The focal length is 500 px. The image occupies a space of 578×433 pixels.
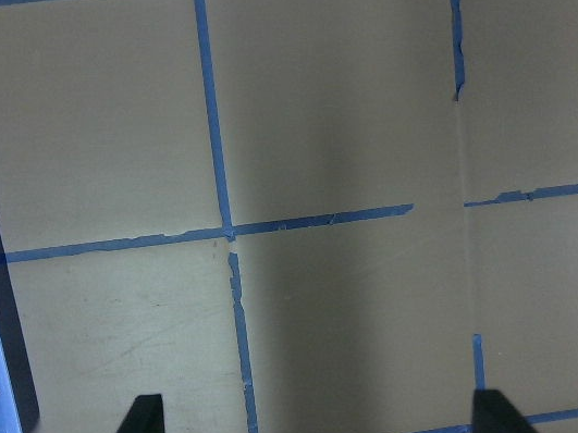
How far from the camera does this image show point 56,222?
1.574ft

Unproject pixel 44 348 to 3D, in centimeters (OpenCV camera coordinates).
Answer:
(-24.1, 13.0, 48.9)

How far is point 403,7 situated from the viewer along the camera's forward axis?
49.0 centimetres

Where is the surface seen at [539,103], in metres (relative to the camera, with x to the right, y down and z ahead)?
(0.249, -0.112, 0.510)

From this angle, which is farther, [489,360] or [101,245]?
[489,360]

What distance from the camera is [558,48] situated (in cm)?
50.7

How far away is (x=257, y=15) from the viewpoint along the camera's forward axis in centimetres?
47.9

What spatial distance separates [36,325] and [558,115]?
558 millimetres

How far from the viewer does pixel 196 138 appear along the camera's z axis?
0.484 m

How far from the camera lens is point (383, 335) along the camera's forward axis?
517 mm

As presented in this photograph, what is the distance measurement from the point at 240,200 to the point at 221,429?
0.235 meters

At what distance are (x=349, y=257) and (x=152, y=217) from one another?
19.8 centimetres

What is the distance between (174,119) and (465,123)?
284mm

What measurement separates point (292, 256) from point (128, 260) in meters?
0.160

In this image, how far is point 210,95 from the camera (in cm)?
48.2

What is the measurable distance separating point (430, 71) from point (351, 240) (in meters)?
0.183

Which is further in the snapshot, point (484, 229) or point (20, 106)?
point (484, 229)

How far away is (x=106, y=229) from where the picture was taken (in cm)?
48.4

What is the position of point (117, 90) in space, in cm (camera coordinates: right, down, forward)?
(-16.2, -11.9, 47.4)

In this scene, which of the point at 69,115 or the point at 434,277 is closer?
the point at 69,115

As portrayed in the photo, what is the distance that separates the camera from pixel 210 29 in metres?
0.477
